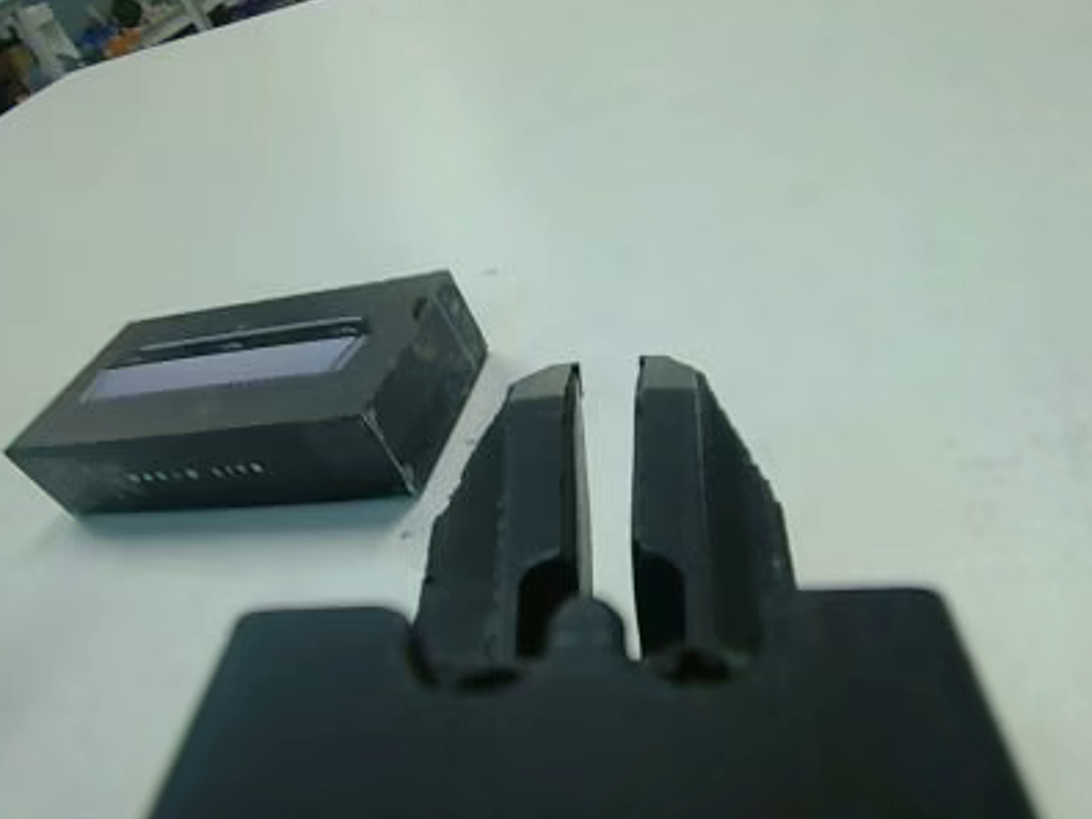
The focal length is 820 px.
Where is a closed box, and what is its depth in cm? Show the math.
Pixel: (255, 392)
Opposite edges: (9, 449), (477, 374)
Size in pixels = sqrt((477 - 9)^2 + (449 - 374)^2) = 474 px
Physical size ≈ 12.2 cm
Depth = focal length * physical size / size in pixels = 820 * 12.2 / 474 = 21.1 cm
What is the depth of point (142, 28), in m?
3.710
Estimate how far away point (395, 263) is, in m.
0.277
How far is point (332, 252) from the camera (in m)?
0.300
